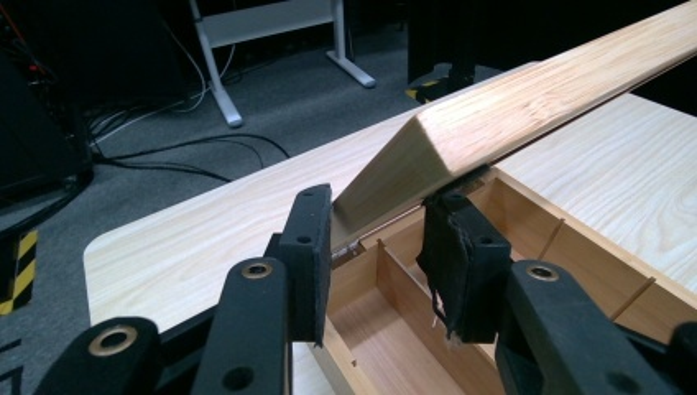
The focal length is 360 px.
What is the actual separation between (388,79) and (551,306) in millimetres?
2196

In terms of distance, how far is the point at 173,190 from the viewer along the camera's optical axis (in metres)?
1.45

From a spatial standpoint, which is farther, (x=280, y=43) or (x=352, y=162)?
(x=280, y=43)

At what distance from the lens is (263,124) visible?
1.80 m

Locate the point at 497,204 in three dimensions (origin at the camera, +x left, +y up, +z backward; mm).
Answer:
(-143, -7, -344)

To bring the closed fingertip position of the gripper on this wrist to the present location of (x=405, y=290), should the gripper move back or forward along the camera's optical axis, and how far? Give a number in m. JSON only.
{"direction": "forward", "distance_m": 0.175}

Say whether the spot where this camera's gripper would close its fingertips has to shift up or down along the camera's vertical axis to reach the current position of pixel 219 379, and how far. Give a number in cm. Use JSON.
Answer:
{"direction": "down", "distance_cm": 1.7}

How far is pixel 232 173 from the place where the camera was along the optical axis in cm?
152.2

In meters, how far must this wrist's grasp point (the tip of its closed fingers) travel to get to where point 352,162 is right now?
0.38

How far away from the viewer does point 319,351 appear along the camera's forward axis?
0.27 metres

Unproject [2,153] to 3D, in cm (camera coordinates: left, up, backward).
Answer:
(123.2, 15.6, -126.2)

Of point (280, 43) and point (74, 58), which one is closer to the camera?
point (74, 58)

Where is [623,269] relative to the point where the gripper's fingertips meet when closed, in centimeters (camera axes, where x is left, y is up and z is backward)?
(-19.7, -4.6, -15.3)

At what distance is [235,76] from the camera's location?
2222 millimetres

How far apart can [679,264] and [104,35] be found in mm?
2109

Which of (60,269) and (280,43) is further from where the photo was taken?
(280,43)

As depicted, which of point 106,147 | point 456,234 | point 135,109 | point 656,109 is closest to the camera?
point 456,234

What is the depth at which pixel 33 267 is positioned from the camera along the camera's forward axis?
117.4 centimetres

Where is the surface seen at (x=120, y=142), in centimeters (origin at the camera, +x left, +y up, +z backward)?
(110.8, 27.0, -172.3)

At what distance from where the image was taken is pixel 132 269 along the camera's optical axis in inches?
14.56

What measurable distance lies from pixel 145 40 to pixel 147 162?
0.59 meters

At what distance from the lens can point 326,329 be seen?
0.23 metres

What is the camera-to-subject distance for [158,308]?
0.34 meters

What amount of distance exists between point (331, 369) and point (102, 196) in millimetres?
1535

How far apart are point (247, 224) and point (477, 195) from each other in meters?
0.25

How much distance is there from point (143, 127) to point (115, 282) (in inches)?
67.98

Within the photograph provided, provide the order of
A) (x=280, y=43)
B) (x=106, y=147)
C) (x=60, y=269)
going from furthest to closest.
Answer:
(x=280, y=43) → (x=106, y=147) → (x=60, y=269)
